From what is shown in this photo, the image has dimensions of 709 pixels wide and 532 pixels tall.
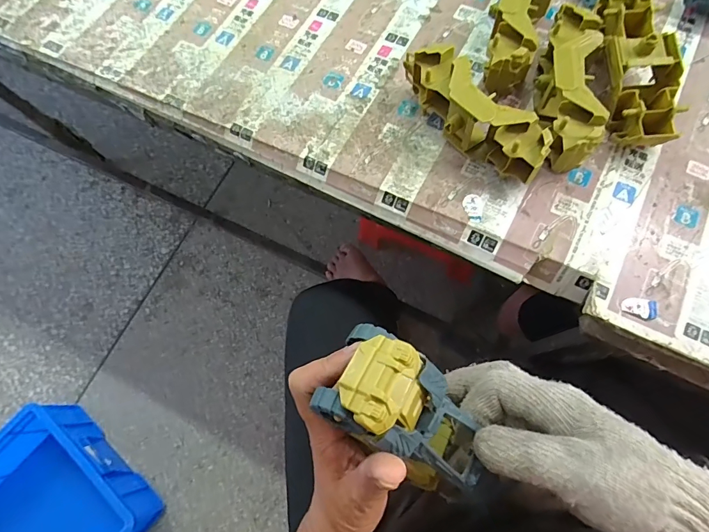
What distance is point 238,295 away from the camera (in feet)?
3.81

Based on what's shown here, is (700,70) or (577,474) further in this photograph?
(700,70)

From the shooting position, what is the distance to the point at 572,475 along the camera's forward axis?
218mm

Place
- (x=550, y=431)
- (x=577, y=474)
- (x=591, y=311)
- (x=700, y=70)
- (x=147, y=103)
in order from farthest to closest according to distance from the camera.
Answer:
(x=147, y=103) → (x=700, y=70) → (x=591, y=311) → (x=550, y=431) → (x=577, y=474)

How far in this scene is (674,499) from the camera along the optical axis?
0.677 ft

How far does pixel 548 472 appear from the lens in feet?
0.74

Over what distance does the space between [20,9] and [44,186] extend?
0.97 meters

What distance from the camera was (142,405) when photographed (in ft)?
3.56

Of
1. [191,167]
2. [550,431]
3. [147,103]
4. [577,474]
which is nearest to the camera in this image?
[577,474]

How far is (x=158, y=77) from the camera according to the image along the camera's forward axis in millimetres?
491

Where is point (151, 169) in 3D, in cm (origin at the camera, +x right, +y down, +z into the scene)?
(-63.8, -30.8, 131.5)

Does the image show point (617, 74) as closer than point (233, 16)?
Yes

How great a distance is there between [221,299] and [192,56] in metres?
0.77

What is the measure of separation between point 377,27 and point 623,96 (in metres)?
0.28

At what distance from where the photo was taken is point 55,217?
4.313 feet

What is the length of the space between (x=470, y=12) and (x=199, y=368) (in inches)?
40.04

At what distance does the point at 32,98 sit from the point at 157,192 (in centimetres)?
67.4

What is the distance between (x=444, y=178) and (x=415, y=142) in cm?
5.2

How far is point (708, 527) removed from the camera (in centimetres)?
20.6

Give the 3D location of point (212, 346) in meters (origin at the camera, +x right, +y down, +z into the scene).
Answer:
(-0.383, 0.219, 1.121)

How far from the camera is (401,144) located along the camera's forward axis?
0.42m

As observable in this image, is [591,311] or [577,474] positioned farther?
[591,311]

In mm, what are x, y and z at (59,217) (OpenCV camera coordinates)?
(-912, -153, 1314)
